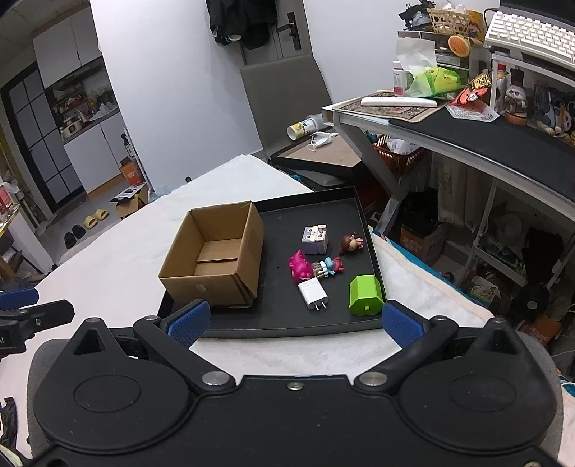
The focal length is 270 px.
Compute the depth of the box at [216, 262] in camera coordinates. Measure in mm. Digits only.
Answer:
547
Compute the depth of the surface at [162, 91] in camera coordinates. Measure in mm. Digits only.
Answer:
1368
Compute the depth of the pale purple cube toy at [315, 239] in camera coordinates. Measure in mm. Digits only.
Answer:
496
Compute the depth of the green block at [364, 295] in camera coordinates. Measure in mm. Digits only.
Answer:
383
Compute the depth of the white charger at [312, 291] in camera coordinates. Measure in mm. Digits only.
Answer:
440
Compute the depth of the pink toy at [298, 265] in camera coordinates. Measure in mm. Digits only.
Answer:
465
